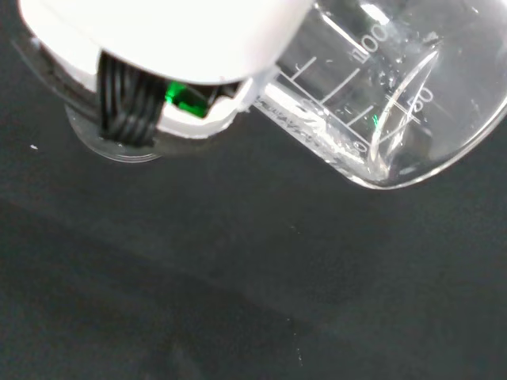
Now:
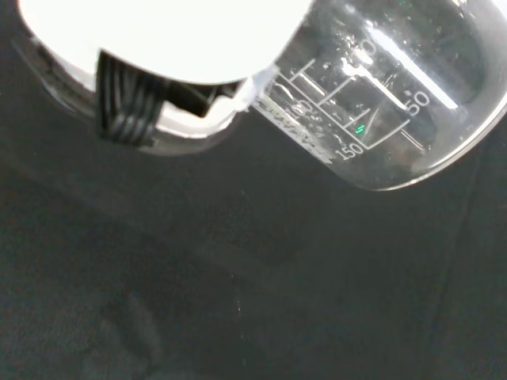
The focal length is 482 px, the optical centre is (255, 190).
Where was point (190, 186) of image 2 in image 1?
[233, 222]
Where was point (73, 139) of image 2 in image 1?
[108, 184]
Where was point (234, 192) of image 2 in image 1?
[283, 226]
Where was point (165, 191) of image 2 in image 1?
[206, 230]
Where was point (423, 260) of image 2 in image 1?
out of view
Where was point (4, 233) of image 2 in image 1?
[40, 283]
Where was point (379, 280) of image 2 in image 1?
[476, 320]
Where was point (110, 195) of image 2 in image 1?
[148, 237]
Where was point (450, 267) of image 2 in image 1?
out of view
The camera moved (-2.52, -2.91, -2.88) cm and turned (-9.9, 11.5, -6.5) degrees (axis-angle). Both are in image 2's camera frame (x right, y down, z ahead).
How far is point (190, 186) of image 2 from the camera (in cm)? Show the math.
Same point in image 1: (233, 222)
Lens distortion: small
With the camera's turn undone = (233, 222) rotated by (9.9, -11.5, 6.5) degrees = (135, 130)
Parallax in y = 130 − 186 = -56 px
Pixels from centre = 130 − 190 = -60 px
Depth = (focal length × move down − pixels from centre × move ahead) ÷ parallax = (482 × (-2.91) − (-60) × (-2.88)) ÷ (-56) = (-1402.62 − 172.8) ÷ (-56) = -1575.42 ÷ (-56) = 28.1 cm
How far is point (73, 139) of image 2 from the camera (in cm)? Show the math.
Same point in image 1: (108, 184)
Lens distortion: small
With the camera's turn undone = (108, 184) rotated by (9.9, -11.5, 6.5) degrees = (-4, 71)
Parallax in x = -4 − 73 = -77 px
Pixels from centre = -4 − 255 = -259 px
Depth = (focal length × move right − pixels from centre × move ahead) ÷ parallax = (482 × (-2.52) − (-259) × (-2.88)) ÷ (-77) = (-1214.64 − 745.92) ÷ (-77) = -1960.56 ÷ (-77) = 25.5 cm
